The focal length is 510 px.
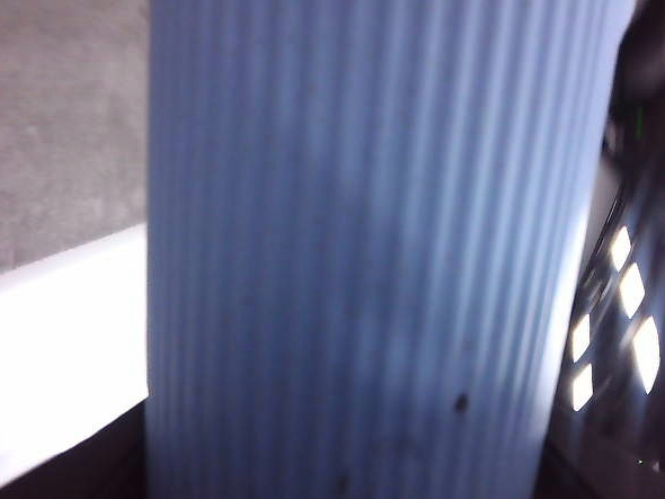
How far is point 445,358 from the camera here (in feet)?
0.200

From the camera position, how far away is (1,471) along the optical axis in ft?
0.991

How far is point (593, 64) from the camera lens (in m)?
0.060

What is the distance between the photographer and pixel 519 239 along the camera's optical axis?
60 millimetres

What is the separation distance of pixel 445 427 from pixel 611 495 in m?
0.028

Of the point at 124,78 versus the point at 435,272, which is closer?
the point at 435,272

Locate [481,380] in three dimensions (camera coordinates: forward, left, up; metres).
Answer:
(0.063, -0.018, -0.016)

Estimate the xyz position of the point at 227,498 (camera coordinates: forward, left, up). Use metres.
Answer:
(0.067, 0.014, -0.032)

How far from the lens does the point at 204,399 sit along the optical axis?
6.6 cm

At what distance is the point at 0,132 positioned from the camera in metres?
0.233

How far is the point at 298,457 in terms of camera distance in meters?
0.063

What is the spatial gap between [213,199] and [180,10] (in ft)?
0.074

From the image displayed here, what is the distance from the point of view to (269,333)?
6.1 centimetres

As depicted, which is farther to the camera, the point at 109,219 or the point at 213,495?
the point at 109,219

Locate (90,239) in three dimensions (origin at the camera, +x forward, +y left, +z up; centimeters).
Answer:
(30.2, 14.0, 0.6)

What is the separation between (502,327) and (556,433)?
0.028 meters

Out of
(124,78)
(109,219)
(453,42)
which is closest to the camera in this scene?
(453,42)

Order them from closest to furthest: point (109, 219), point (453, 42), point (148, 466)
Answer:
point (453, 42) → point (148, 466) → point (109, 219)

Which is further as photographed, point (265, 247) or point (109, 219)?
point (109, 219)

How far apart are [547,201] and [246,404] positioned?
0.145 feet

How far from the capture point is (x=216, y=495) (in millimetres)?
68

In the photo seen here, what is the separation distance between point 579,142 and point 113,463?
0.260 feet

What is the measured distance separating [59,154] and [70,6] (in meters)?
0.071
